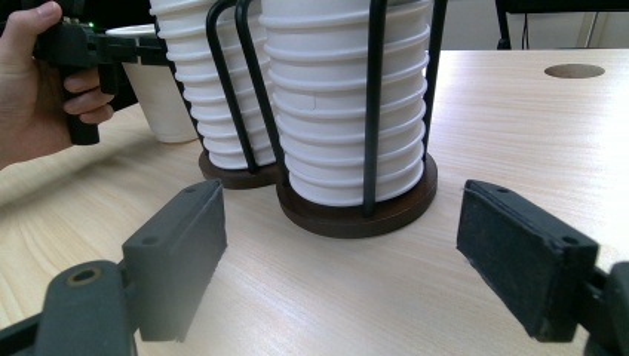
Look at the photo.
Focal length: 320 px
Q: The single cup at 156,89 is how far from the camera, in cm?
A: Looks like 30.6 cm.
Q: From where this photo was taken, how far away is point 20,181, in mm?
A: About 330 mm from the camera.
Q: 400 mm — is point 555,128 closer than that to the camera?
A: Yes.
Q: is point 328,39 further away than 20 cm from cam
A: No.
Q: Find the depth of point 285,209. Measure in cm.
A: It's roughly 20.6 cm from the lens.
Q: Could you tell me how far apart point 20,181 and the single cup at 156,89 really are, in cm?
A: 17.8 cm or so.
